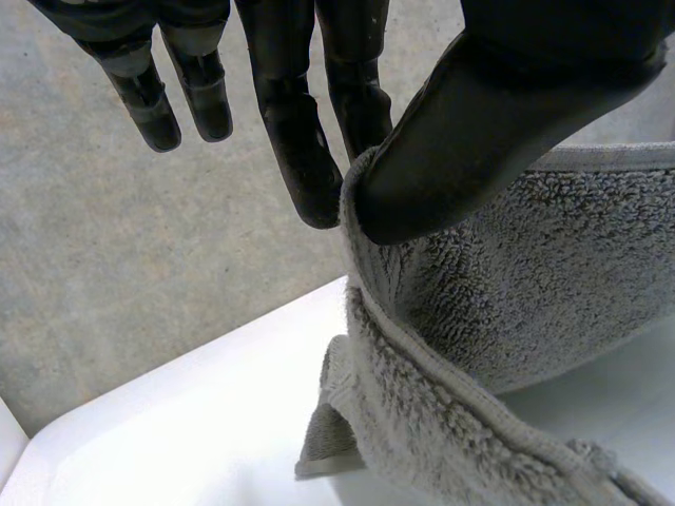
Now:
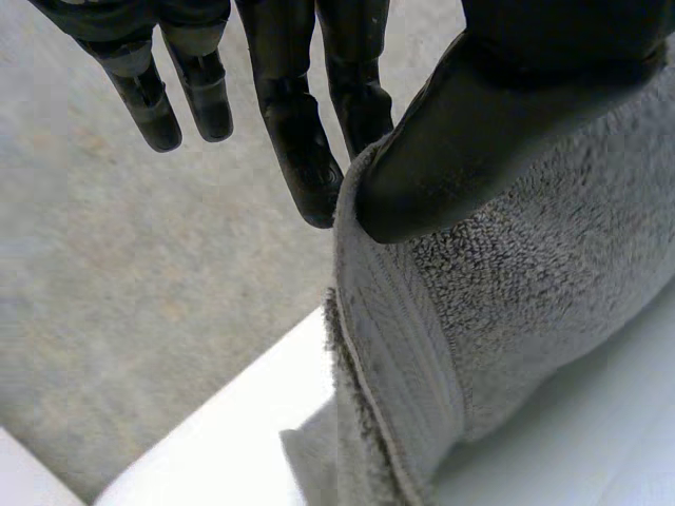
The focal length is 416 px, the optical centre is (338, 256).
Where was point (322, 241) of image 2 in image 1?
[312, 238]
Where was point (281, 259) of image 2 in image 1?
[269, 246]
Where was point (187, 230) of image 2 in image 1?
[186, 196]
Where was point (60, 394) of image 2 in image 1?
[27, 324]
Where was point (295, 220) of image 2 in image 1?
[291, 213]
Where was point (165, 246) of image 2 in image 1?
[161, 206]
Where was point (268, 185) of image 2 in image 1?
[274, 172]
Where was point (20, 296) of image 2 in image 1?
[11, 221]
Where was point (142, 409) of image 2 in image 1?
[103, 356]
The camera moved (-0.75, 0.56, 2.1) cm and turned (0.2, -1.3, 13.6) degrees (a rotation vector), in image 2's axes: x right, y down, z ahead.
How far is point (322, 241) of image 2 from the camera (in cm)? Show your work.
In image 1: (312, 238)
Lens distortion: small
Without the rotation = (312, 238) rotated by (-0.2, 1.3, -13.6) degrees = (318, 245)
Shift in x = 318 − 322 = -4 px, too small to triangulate
Estimated depth ≈ 73.3 cm
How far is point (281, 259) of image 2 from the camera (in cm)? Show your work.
In image 1: (269, 246)
Lens distortion: small
Without the rotation = (269, 246) rotated by (-0.2, 1.3, -13.6) degrees = (278, 263)
Shift in y = 263 − 259 = 4 px, too small to triangulate
Estimated depth ≈ 70.3 cm
